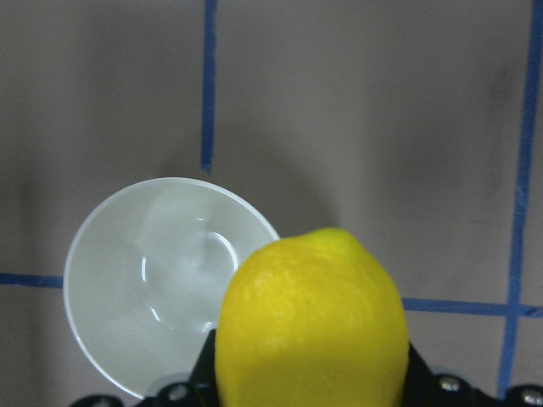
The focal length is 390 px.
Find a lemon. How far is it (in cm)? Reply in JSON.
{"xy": [311, 328], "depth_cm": 11.3}
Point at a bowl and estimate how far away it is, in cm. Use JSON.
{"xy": [155, 256], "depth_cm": 31.8}
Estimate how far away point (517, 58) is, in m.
0.292
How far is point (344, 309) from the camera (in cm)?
11.6
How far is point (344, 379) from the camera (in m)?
0.115
